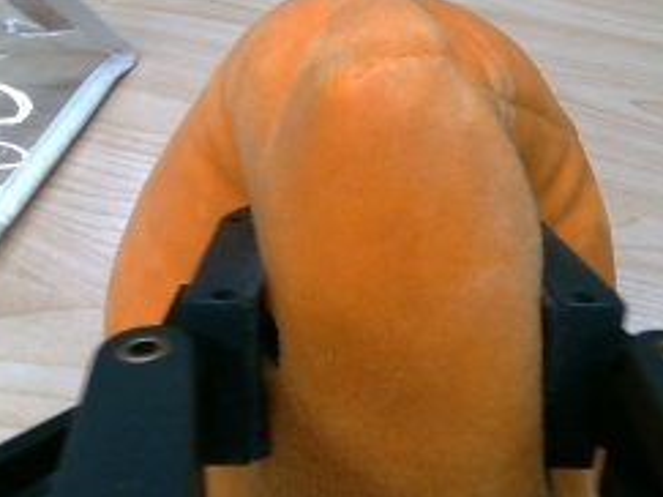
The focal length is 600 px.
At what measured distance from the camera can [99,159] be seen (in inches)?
9.48

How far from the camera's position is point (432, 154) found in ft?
0.222

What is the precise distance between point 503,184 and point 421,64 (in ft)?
0.056

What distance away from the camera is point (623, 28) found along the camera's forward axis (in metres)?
0.271

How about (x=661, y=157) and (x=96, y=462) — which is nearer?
(x=96, y=462)

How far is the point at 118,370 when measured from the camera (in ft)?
0.222

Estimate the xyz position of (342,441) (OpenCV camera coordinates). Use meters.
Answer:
(0.001, 0.024, 0.076)

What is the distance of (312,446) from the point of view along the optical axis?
0.257 ft

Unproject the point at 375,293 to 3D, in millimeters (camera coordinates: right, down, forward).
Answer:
(5, 5, 70)

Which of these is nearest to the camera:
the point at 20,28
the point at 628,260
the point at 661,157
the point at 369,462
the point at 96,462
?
the point at 96,462

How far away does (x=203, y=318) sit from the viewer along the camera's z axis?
0.248ft

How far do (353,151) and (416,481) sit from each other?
0.041 m

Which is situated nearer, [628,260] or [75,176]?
[628,260]

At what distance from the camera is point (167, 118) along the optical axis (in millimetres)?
251

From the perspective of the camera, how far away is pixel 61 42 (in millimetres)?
258

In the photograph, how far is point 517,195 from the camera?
7.2 cm

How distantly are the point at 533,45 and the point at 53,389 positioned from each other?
24.1 centimetres

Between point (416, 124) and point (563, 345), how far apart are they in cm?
3.4

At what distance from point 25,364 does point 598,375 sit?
0.185 meters

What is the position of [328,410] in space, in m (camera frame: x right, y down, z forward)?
(0.000, 0.021, 0.076)

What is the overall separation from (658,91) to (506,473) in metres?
0.235

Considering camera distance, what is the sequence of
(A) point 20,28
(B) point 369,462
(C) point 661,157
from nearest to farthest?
(B) point 369,462 < (C) point 661,157 < (A) point 20,28

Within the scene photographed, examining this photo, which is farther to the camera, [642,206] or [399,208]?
[642,206]
